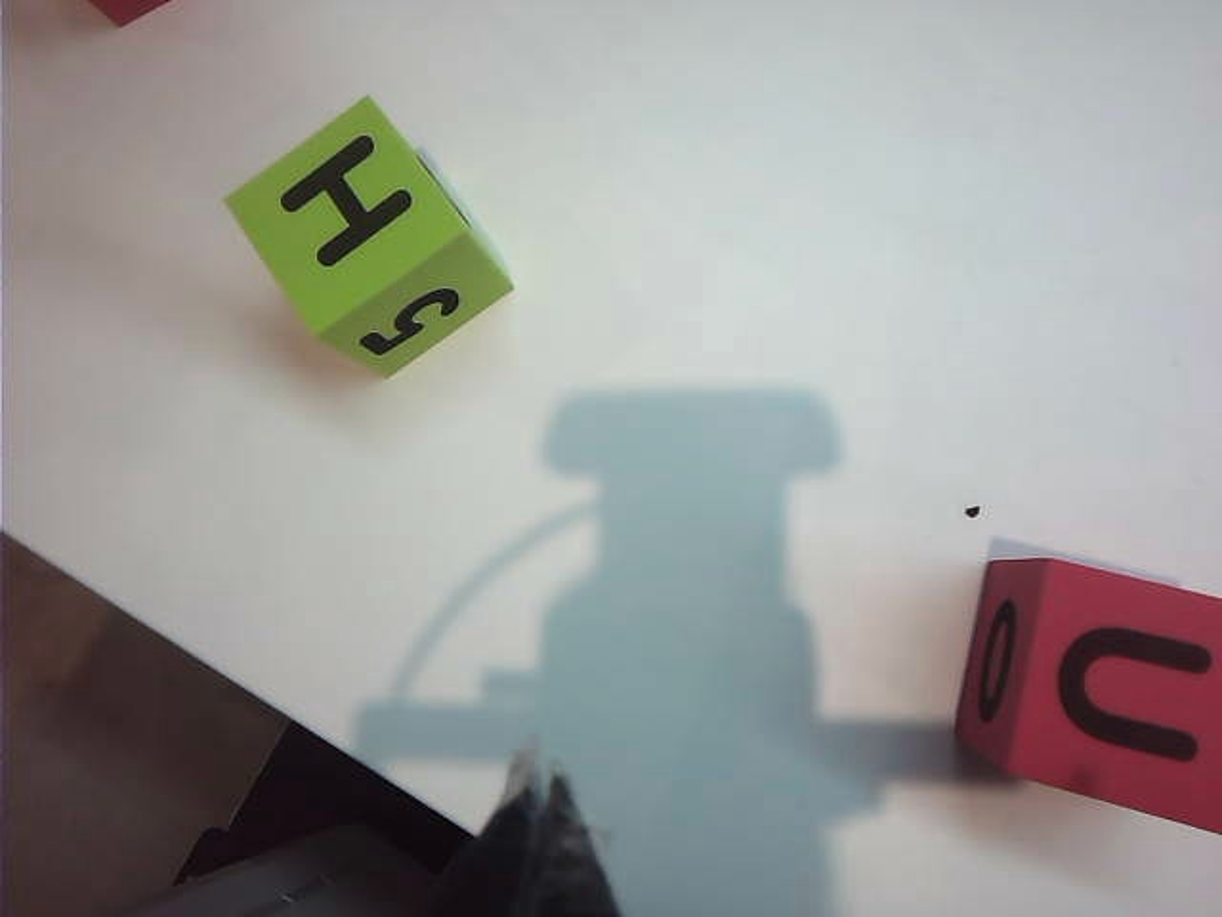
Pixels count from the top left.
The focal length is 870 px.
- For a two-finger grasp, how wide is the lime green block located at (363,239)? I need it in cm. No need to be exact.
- 5 cm
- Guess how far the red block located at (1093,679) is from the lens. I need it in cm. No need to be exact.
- 20 cm
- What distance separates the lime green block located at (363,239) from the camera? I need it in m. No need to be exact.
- 0.24 m
